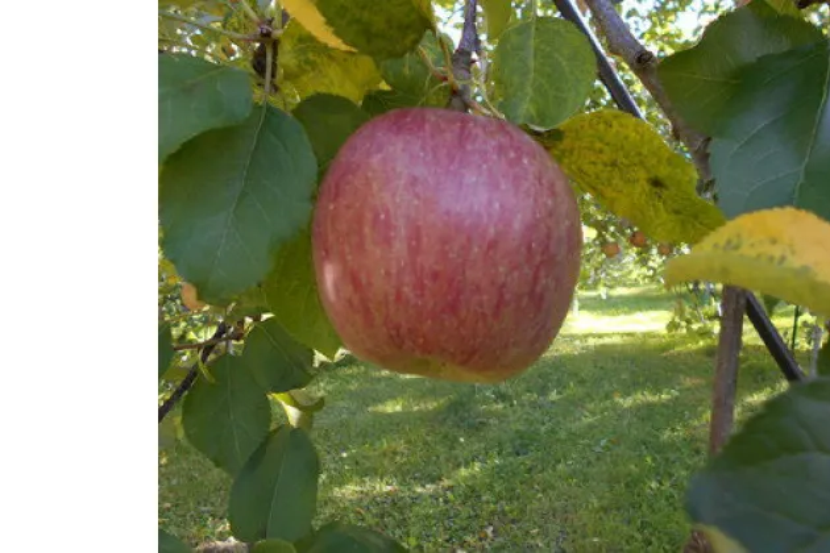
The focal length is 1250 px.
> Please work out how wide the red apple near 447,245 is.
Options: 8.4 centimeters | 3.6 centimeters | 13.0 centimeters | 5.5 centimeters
8.4 centimeters
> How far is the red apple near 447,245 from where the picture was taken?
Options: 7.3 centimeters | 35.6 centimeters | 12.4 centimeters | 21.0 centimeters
35.6 centimeters
